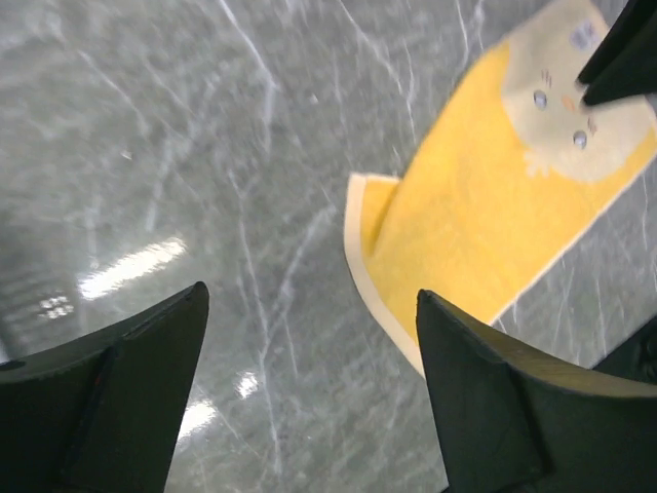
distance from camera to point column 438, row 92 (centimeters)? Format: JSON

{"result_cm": 43.3}

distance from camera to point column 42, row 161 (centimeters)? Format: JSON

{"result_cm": 32.1}

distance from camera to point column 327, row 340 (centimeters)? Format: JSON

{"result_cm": 38.3}

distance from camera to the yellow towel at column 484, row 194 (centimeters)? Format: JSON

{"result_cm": 44.2}

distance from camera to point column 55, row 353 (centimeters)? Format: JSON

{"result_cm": 8.4}

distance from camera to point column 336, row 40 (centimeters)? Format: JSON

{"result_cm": 40.1}

